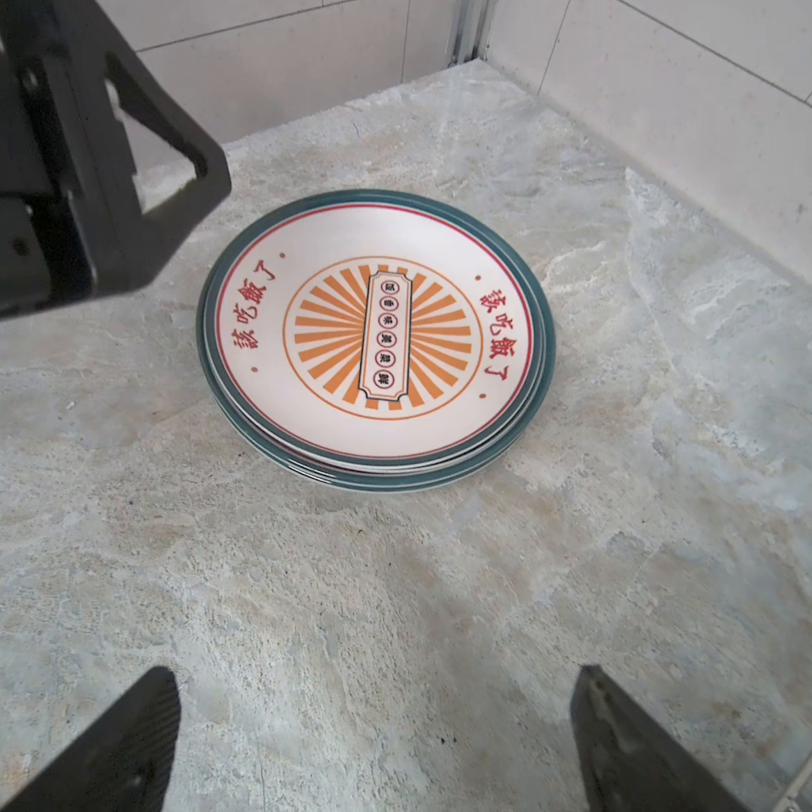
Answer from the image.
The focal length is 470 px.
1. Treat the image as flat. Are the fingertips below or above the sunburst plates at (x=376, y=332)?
Below
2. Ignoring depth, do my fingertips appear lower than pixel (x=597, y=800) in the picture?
No
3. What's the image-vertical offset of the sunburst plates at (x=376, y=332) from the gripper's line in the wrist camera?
15 millimetres up
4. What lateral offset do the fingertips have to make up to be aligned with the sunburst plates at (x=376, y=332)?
11 millimetres right
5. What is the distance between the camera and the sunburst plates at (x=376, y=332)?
About 256 millimetres
